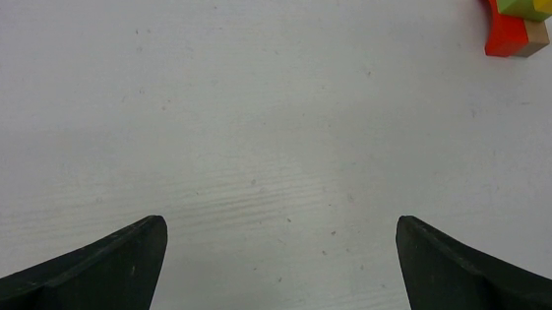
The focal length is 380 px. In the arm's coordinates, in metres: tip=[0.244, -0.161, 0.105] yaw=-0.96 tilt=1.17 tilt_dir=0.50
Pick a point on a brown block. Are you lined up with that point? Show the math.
Brown block: pixel (535, 29)
Going straight down, the gripper lands at: (241, 267)
Gap right in the image ≈ 0.255 m
Gap up in the image ≈ 0.217 m
Image right, in the arm's axes = (cos(yaw), sin(yaw)) = (cos(-0.96), sin(-0.96)) = (0.574, -0.819)
Image up, in the arm's axes = (-sin(yaw), cos(yaw)) = (0.819, 0.574)
Move = gap right * image right + gap up * image up = 0.255 * (0.574, -0.819) + 0.217 * (0.819, 0.574) = (0.324, -0.084) m
Target = tip + move = (0.244, -0.161) + (0.324, -0.084) = (0.568, -0.245) m
Length of the move = sqrt(0.324^2 + (-0.084)^2) = 0.335 m
Lined up (within 0.02 m)? 0.335 >= 0.02, so no
